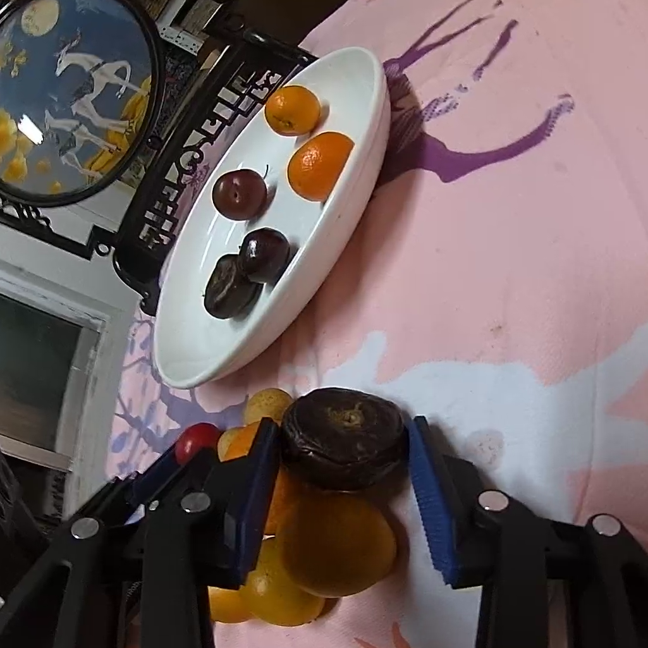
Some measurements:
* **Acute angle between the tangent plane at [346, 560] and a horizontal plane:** 57 deg
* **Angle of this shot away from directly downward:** 56 deg
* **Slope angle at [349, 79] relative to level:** 39 deg
